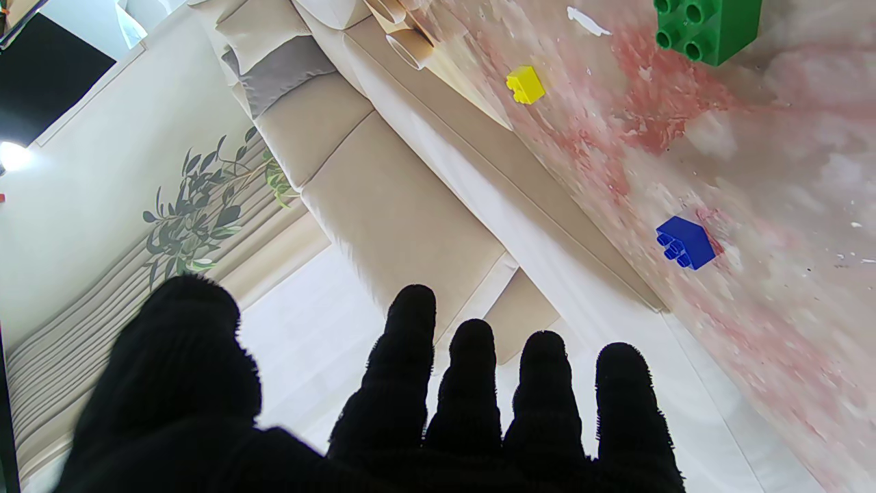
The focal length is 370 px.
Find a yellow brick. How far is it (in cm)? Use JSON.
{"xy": [525, 84], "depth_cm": 36.5}
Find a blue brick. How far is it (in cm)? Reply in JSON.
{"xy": [684, 242], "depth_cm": 28.1}
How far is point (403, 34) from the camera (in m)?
0.737
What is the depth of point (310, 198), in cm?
66.3
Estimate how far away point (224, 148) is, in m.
0.760
